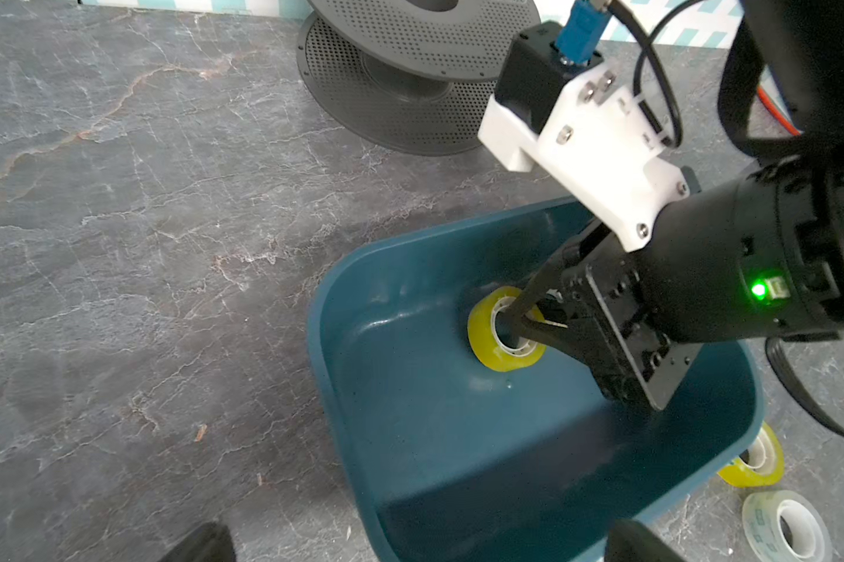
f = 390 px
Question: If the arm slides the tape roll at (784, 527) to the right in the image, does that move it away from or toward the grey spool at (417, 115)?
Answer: away from

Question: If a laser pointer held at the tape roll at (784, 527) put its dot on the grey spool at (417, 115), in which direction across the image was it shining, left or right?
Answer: left

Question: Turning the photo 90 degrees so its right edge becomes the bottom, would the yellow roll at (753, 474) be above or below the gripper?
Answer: below

